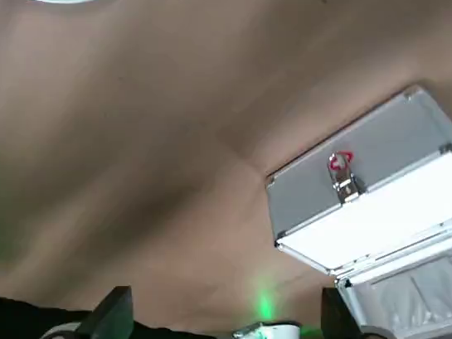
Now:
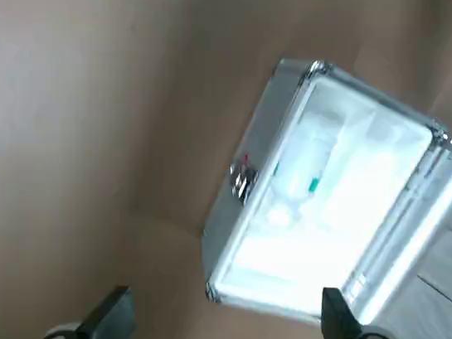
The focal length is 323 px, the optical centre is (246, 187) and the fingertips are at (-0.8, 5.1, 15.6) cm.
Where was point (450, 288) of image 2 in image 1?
[427, 292]
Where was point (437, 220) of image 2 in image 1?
[443, 248]
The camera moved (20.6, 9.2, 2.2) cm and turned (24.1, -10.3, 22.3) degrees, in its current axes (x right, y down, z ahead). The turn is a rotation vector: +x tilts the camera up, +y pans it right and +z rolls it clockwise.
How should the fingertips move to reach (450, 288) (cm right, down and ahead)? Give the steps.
Match in image 1: (427, 292)
Lens distortion: small
Without the rotation = (427, 292) rotated by (-24.1, 10.3, -22.3) degrees = (641, 374)
Disparity in x = 641 - 450 = 191 px
Pixels from centre = 641 - 246 = 395 px
Depth = (focal length * move right - pixels from centre * move ahead) / disparity = (323 * 20.6 - 395 * 2.2) / 191 = (6653.8 - 869) / 191 = 5784.8 / 191 = 30.3 cm
Right of the camera ≈ 19.5 cm
Down from the camera ≈ 9.5 cm
Offset = (right, down, depth) - fingertips = (19.5, 9.5, 30.3) - (-0.8, 5.1, 15.6) = (20.3, 4.4, 14.7) cm
If I closed now, would that point be between the fingertips? no
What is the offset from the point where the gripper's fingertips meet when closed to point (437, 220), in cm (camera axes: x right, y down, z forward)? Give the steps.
Match in image 1: (443, 248)
Lens distortion: small
Without the rotation = (443, 248) rotated by (-24.1, 10.3, -22.3) degrees = (613, 303)
Disparity in x = 613 - 437 = 176 px
Pixels from centre = 613 - 246 = 367 px
Depth = (focal length * move right - pixels from centre * move ahead) / disparity = (323 * 20.6 - 367 * 2.2) / 176 = (6653.8 - 807.4) / 176 = 5846.4 / 176 = 33.2 cm
Right of the camera ≈ 19.9 cm
Down from the camera ≈ 3.4 cm
Offset = (right, down, depth) - fingertips = (19.9, 3.4, 33.2) - (-0.8, 5.1, 15.6) = (20.7, -1.7, 17.6) cm
If I closed now, would that point be between the fingertips? no
